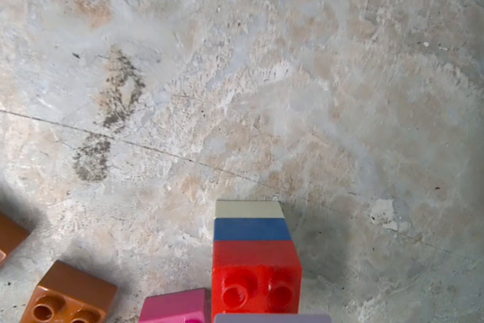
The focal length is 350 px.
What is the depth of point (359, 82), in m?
0.162
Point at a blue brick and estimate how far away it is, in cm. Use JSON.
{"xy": [234, 229], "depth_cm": 14.6}
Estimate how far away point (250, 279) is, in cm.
12.4
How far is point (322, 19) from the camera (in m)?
0.151
